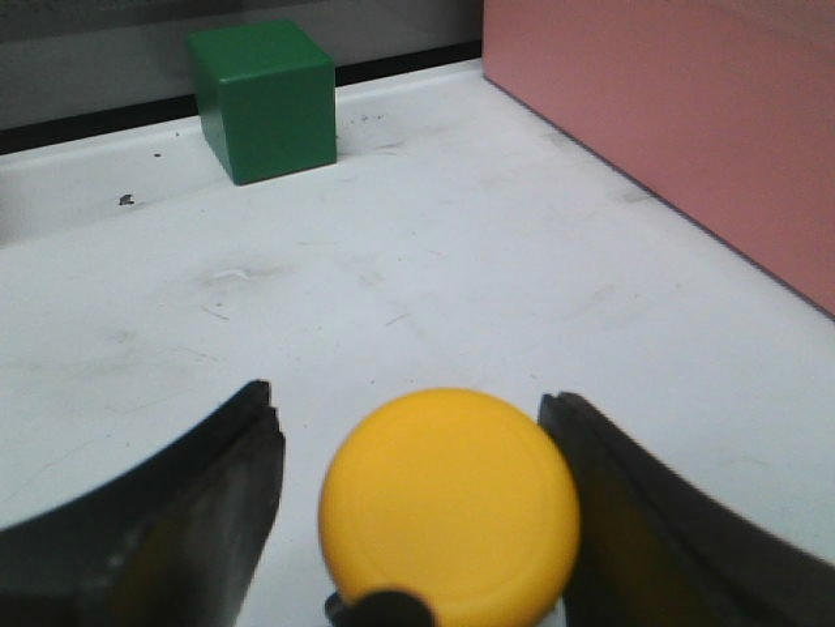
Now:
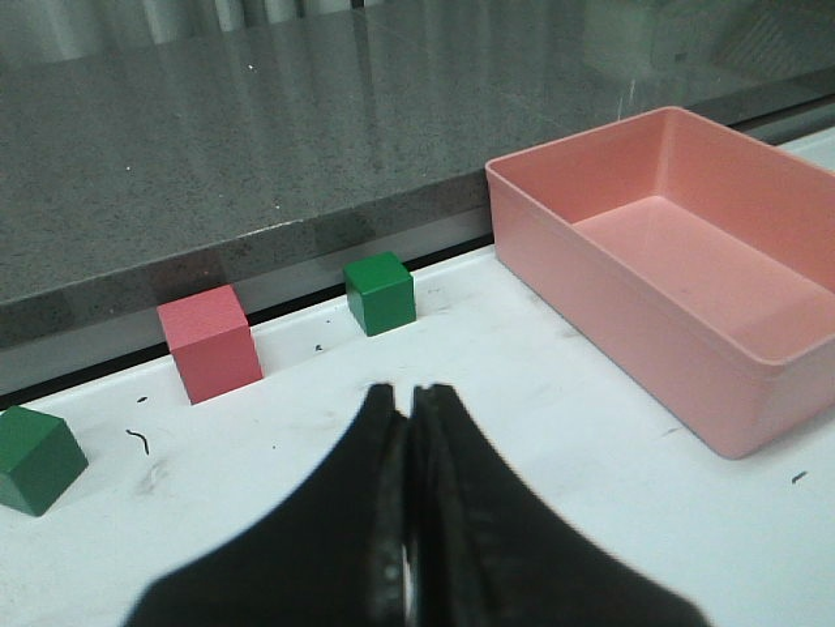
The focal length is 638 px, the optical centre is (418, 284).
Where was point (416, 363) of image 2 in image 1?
[335, 238]
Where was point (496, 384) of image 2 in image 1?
[503, 283]
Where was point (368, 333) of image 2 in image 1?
[237, 179]
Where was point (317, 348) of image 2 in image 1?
[124, 200]
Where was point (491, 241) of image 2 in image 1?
[474, 49]
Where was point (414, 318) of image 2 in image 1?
[332, 158]
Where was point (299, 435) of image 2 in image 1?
[37, 384]
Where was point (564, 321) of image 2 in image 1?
[619, 176]
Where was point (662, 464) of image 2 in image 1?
out of view
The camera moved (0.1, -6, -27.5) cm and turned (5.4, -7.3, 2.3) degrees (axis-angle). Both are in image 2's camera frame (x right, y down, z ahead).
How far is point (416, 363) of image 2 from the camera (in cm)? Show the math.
Match in image 1: (335, 238)
Lens distortion: small
Corrected for the turn = (335, 238) rotated by (-5.4, 7.3, -2.3) degrees = (416, 300)
Disparity in y = 300 − 363 = -63 px
Pixels from centre = 300 − 284 = 16 px
Depth = (focal length × move down − pixels from centre × move ahead) ÷ disparity = (638 × (-6) − 16 × (-27.5)) ÷ (-63) = (-3828 − (-440)) ÷ (-63) = -3388 ÷ (-63) = 53.8 cm
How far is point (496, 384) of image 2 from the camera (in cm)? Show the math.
Match in image 1: (503, 283)
Lens distortion: small
Corrected for the turn = (503, 283) rotated by (-5.4, 7.3, -2.3) degrees = (589, 339)
Disparity in x = 589 − 496 = 93 px
Pixels from centre = 589 − 418 = 171 px
Depth = (focal length × move right − pixels from centre × move ahead) ÷ disparity = (638 × 0.1 − 171 × (-27.5)) ÷ 93 = (63.8 − (-4702.5)) ÷ 93 = 4766.3 ÷ 93 = 51.3 cm
